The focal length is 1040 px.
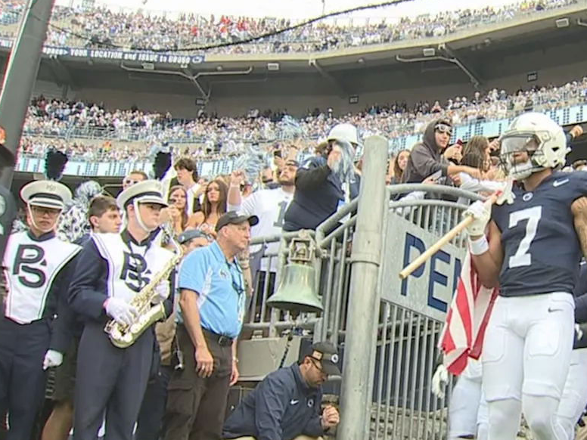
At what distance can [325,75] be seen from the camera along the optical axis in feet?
125

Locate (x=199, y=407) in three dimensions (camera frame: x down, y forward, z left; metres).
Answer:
(1.16, 6.45, 0.58)

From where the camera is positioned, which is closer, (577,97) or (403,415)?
(403,415)

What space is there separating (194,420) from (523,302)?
7.61 ft

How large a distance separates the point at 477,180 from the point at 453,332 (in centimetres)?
278

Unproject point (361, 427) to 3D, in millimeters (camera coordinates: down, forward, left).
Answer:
(1373, 6817, -447)

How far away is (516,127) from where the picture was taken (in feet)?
18.2

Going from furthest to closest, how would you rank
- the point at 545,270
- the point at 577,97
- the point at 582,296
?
the point at 577,97
the point at 582,296
the point at 545,270

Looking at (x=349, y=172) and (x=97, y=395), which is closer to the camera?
(x=97, y=395)

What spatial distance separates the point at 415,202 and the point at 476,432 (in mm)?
1911

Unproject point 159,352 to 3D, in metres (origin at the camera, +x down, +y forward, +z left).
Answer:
(0.81, 6.38, 0.81)

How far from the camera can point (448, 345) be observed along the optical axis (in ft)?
19.0

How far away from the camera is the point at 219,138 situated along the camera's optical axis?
35.8m

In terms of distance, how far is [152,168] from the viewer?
40.6 ft

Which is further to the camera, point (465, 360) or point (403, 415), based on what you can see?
point (403, 415)

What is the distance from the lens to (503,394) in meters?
5.08

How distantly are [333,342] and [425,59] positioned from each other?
2915cm

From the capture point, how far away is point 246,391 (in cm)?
814

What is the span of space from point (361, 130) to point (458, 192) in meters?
26.5

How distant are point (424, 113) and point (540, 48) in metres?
4.28

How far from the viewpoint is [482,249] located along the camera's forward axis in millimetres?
5507

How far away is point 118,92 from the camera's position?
4101 cm

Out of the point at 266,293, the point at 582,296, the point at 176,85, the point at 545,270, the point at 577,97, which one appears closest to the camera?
the point at 545,270
